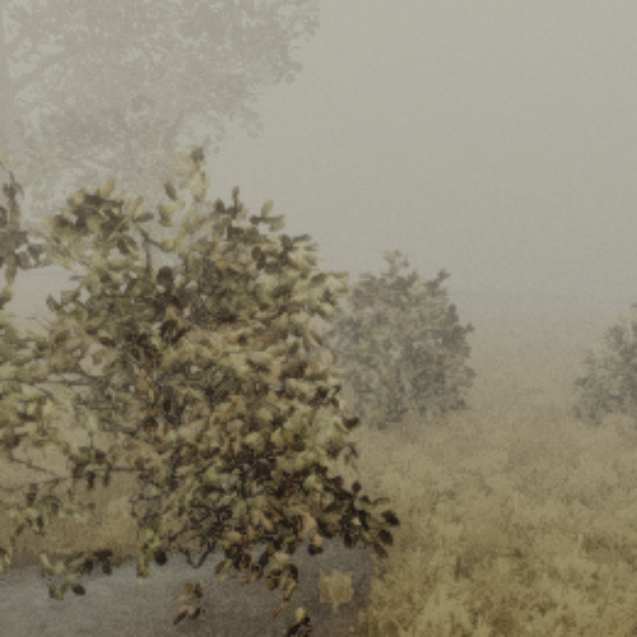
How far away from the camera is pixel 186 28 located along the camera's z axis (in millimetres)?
21233

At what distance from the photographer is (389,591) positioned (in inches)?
259

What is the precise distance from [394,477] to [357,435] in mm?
3054

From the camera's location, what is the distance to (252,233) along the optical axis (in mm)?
6445

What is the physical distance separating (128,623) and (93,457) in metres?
1.61

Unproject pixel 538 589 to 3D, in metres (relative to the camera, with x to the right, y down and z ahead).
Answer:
(2.05, 2.54, 6.84)

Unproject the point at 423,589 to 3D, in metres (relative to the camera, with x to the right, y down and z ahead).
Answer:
(0.95, 2.41, 6.66)

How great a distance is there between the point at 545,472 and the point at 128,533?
5131mm

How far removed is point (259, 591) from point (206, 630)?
2.84 ft

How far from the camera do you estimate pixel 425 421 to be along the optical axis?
1371 centimetres

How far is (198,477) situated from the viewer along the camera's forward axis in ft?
24.9

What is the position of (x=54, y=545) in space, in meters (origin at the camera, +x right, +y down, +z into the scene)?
(-2.55, 2.33, 8.34)

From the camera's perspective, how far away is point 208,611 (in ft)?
23.3

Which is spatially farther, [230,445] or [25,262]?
[25,262]

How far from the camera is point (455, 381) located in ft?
42.9

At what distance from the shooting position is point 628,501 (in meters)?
9.62

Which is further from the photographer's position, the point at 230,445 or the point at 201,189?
the point at 201,189

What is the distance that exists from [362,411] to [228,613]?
24.0 feet

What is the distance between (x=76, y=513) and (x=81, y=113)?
19.1m

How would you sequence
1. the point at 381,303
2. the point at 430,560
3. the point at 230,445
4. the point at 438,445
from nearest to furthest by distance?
the point at 230,445
the point at 430,560
the point at 438,445
the point at 381,303

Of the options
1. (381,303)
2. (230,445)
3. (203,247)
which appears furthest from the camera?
(381,303)

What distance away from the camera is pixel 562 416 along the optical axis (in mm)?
14951

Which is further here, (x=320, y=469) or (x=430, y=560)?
(x=430, y=560)
